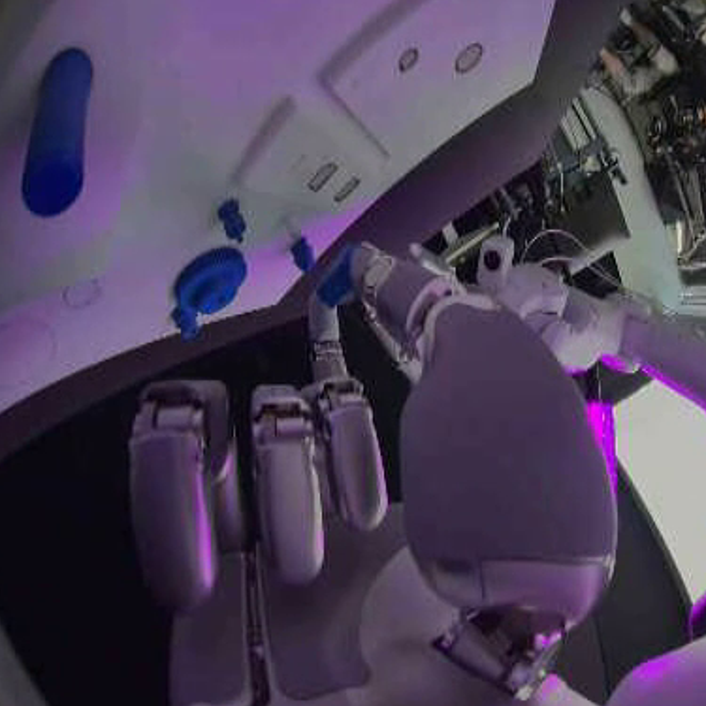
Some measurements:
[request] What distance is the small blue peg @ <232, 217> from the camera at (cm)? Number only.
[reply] 14.4
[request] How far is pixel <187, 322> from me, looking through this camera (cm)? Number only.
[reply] 20.1
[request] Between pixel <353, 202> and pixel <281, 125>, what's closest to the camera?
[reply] pixel <281, 125>
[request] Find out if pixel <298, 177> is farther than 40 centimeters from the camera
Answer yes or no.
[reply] No
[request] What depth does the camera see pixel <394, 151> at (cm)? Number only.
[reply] 18.7
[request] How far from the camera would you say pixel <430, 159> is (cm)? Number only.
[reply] 24.1
